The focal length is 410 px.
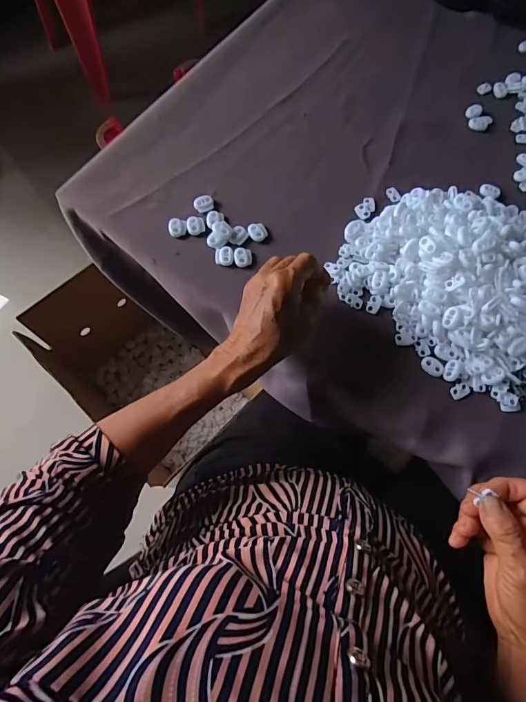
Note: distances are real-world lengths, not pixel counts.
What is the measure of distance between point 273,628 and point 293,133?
503mm

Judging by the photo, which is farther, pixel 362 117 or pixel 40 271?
pixel 40 271

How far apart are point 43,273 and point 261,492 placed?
1.591 m

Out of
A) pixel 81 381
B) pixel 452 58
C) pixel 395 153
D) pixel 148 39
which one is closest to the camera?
pixel 395 153

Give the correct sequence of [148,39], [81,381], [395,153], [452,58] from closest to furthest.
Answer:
[395,153] < [452,58] < [81,381] < [148,39]

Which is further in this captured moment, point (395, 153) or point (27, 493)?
point (395, 153)

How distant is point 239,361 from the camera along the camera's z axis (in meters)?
0.335

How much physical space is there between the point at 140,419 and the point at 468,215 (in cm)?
37.7

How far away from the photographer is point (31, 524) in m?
0.263

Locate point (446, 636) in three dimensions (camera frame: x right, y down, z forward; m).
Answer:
(0.142, 0.221, 0.317)

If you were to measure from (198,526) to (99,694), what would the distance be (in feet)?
0.649

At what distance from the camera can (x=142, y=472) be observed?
0.357 m

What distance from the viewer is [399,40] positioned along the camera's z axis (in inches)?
21.65

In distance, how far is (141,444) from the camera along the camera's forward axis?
1.080 ft

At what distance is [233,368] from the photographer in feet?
1.097

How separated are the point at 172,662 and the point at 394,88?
24.21 inches

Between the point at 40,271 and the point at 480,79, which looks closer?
the point at 480,79

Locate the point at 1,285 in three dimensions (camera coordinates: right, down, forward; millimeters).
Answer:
(-956, -239, 1495)

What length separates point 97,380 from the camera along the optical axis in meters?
0.907

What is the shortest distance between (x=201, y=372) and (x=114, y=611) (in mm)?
181

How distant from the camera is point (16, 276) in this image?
1.535 meters

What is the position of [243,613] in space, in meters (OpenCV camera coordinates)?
(-0.010, 0.137, 0.213)

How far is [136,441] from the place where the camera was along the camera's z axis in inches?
12.80
